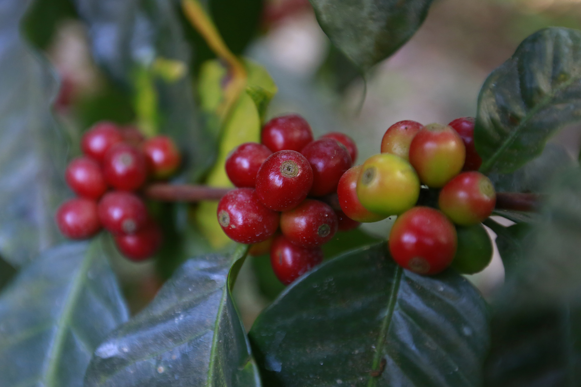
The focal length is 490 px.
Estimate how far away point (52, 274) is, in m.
0.147
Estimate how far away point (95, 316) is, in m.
0.140
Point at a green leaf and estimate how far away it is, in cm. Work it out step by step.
Location: (373, 327)
Edge pixels: (251, 329), (487, 325)
Size in pixels = √((487 − 251)² + (329 − 325)²) = 236 px
True size ≈ 4.8 cm
Depth = focal length × true size / size in pixels = 490 × 4.8 / 236 = 10.0 cm
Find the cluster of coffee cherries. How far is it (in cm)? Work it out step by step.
Location: (287, 193)
Edge pixels: (274, 272), (303, 118)
Size in pixels = √((303 − 274)² + (272 − 118)²) = 157 px
True size ≈ 3.4 cm
Depth = focal length × true size / size in pixels = 490 × 3.4 / 157 = 10.6 cm
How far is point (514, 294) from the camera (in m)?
0.076
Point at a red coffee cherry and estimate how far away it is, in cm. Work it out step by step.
Location: (423, 240)
Edge pixels: (396, 219), (451, 262)
Size in pixels = √((451 − 396)² + (262 − 219)²) = 70 px
True size ≈ 1.4 cm
Depth = focal length × true size / size in pixels = 490 × 1.4 / 70 = 9.8 cm
